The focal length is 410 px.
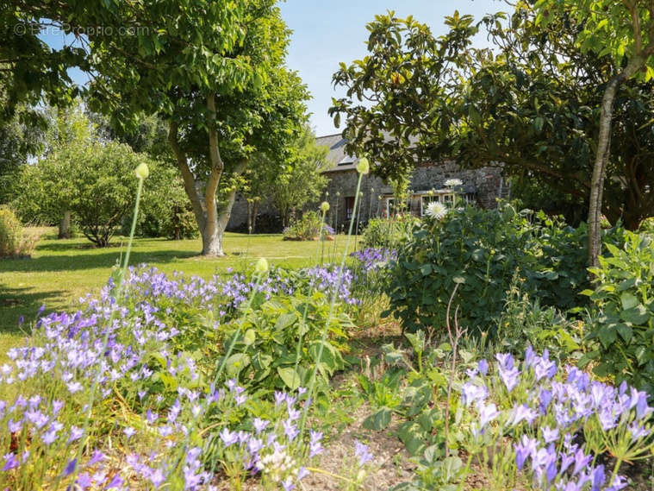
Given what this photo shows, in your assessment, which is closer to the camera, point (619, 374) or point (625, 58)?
point (619, 374)

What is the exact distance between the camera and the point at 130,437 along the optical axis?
1790 mm

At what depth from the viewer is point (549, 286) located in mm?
3559

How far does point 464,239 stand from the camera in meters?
3.20

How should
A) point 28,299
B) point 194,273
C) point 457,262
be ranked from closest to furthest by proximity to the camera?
point 457,262, point 28,299, point 194,273

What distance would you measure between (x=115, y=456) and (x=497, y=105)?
13.8ft

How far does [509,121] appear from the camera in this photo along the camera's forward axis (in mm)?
4217

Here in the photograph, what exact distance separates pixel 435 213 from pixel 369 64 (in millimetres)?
1938

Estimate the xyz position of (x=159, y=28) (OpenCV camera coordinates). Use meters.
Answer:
(-1.93, -2.49, 4.74)

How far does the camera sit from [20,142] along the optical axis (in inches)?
256

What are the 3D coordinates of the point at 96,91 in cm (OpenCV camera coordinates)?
(-303, -202, 541)

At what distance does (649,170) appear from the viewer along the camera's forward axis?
5082 millimetres

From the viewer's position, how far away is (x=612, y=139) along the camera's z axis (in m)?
4.81

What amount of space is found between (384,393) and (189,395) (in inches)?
37.5

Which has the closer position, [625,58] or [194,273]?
[625,58]

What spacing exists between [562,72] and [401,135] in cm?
245

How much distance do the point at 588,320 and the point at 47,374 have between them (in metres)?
3.03

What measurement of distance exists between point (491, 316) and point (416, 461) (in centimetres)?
173

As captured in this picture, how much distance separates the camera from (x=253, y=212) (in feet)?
90.4

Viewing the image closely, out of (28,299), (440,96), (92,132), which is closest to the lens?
(440,96)

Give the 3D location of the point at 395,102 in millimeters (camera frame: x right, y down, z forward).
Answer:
(733, -1540, 4430)

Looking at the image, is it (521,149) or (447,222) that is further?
(521,149)

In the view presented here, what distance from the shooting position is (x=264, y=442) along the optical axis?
1685 millimetres
